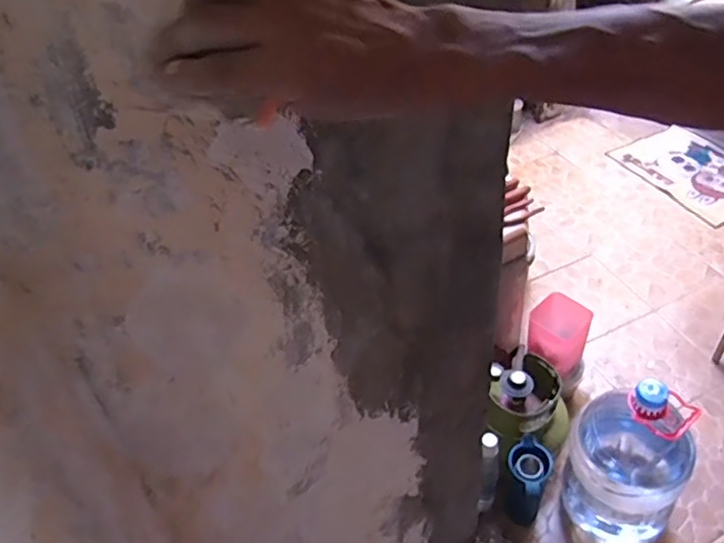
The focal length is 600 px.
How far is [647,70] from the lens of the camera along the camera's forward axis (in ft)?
1.029

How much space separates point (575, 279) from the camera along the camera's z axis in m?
1.927

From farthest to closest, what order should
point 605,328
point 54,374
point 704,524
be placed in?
point 605,328, point 704,524, point 54,374

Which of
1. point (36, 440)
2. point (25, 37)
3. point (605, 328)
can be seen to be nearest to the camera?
point (25, 37)

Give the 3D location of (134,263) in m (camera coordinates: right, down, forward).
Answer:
(-0.191, -0.007, 0.533)

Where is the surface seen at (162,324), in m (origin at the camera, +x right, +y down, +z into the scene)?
(-0.186, 0.050, 0.586)

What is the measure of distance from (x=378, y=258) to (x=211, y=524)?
0.431m

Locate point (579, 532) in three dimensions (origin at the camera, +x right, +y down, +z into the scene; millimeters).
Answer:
(506, 605, 1354)

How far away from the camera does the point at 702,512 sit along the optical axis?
1.356m

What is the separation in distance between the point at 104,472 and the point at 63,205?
248 mm

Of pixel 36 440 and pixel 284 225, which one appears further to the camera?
pixel 284 225

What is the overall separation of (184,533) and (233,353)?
0.945 feet

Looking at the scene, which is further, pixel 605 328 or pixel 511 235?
pixel 605 328

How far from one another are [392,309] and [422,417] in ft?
0.939

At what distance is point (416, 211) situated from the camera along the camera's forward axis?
0.651 meters

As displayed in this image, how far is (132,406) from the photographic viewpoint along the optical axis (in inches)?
24.68

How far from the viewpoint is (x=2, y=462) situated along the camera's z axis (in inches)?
15.11

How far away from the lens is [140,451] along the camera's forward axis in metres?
0.677

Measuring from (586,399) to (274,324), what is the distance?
1.252m

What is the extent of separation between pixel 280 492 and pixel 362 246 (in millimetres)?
414

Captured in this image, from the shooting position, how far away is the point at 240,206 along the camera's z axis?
0.540 m

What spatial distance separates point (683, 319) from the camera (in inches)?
69.56

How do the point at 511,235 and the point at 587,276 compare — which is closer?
the point at 511,235
